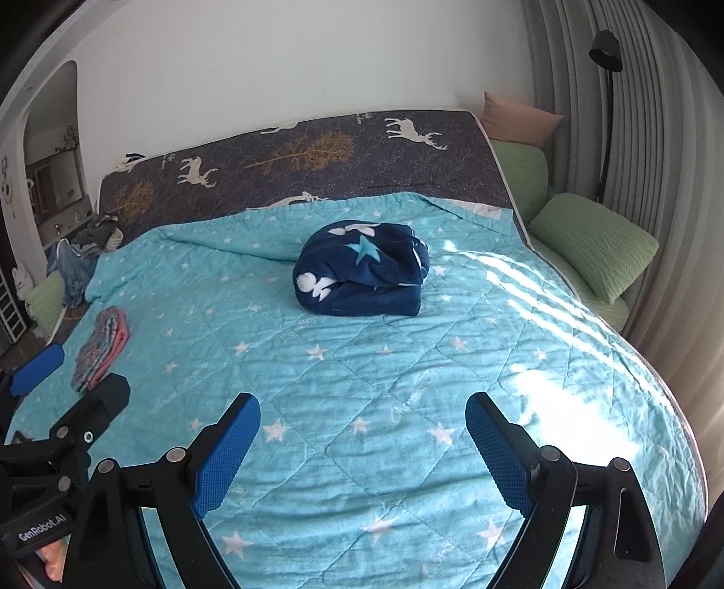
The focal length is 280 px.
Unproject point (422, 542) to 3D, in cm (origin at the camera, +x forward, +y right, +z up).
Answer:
(14.2, 4.4, -17.6)

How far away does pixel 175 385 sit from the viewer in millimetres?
293

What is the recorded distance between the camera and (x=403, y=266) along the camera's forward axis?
1.241ft

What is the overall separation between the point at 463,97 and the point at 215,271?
1.321 m

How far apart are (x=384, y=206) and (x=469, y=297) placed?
50.2 cm

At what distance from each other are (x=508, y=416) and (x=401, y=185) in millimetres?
846

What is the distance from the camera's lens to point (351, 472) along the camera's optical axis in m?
0.198

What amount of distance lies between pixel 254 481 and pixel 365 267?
28.5 centimetres

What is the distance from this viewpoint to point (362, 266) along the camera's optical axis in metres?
0.377

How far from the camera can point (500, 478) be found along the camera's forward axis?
69 millimetres

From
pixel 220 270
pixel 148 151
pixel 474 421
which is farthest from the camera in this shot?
pixel 148 151

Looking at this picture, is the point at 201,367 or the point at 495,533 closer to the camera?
the point at 495,533

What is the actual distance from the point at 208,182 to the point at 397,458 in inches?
47.00

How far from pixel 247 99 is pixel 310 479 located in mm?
1447

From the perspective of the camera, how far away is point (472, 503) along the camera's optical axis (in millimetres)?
167

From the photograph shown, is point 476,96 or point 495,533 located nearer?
point 495,533

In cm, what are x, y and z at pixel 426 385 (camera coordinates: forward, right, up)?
(28.2, 6.8, -9.5)

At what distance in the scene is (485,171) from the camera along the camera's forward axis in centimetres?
93.8

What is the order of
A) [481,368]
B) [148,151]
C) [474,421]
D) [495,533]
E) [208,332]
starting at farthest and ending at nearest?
[148,151]
[208,332]
[481,368]
[495,533]
[474,421]

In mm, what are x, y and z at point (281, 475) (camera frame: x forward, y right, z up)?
(193, -67, -148)

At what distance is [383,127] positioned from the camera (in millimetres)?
1025

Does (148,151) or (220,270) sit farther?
(148,151)

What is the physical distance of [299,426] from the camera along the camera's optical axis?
239 mm
